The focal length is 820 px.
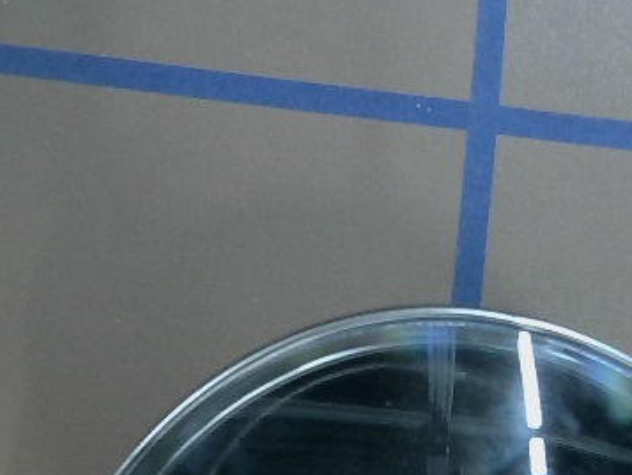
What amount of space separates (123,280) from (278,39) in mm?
96

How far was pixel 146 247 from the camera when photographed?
0.906 feet

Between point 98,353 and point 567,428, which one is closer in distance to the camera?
point 567,428

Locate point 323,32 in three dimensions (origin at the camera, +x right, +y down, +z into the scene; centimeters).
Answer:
(0.3, -6.9, 28.6)

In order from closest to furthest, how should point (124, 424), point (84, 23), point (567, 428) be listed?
point (567, 428) → point (124, 424) → point (84, 23)

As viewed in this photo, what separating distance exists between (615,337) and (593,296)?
15mm

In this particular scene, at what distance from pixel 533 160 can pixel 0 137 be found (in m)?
0.177

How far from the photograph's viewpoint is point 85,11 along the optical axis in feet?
0.950

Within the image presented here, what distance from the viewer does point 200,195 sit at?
27.8cm

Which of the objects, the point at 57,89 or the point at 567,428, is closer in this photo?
the point at 567,428

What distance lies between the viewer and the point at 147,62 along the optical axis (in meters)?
0.286

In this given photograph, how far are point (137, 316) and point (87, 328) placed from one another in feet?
0.053

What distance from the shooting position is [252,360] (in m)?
0.220

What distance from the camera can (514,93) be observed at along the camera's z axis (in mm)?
281

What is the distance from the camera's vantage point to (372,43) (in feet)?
0.936

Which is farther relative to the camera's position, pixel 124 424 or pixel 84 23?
pixel 84 23

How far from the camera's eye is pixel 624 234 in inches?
10.72

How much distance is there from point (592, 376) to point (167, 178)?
15.0cm

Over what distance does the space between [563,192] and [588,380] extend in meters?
0.079

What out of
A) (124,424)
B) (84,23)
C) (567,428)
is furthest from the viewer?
(84,23)

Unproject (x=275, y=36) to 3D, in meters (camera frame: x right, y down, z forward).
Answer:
(-0.013, -0.067, 0.286)

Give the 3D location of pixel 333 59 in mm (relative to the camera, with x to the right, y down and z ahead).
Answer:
(6, -60, 285)

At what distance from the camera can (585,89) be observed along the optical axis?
0.281 meters
